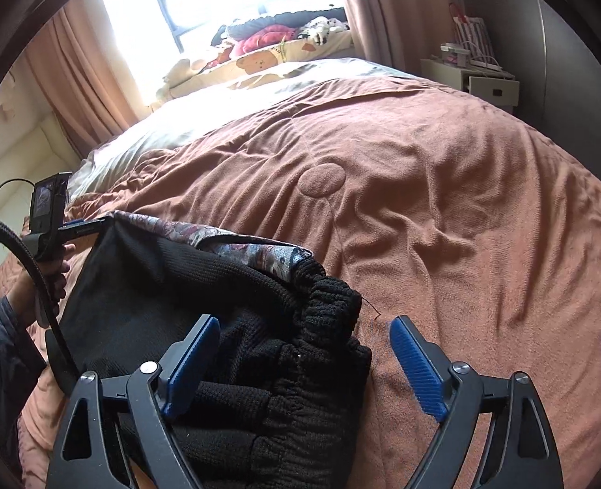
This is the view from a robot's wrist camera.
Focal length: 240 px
more distant: the surface at (215, 254) or the surface at (258, 380) ... The surface at (215, 254)
nearest pick (the surface at (391, 63), the surface at (318, 364)) ... The surface at (318, 364)
camera-nearest of the surface at (239, 224) and the surface at (280, 53) ... The surface at (239, 224)
depth reading for the surface at (369, 448) ... 4.5 inches
3D dist the surface at (369, 448) to the surface at (239, 224) ... 9.8 inches
